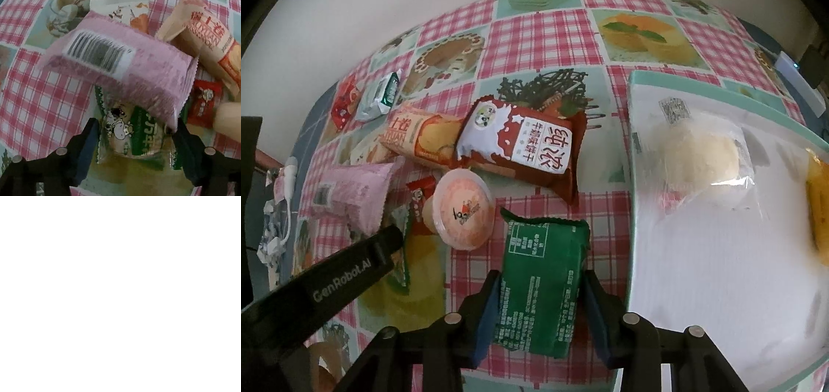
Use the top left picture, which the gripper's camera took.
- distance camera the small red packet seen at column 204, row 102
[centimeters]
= 11.5
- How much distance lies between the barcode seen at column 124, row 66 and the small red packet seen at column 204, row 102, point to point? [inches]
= 3.0
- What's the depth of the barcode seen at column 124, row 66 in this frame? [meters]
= 0.085
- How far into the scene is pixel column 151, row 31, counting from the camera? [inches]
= 5.6
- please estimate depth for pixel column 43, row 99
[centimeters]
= 14.9
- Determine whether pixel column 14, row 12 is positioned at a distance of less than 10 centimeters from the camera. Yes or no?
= no
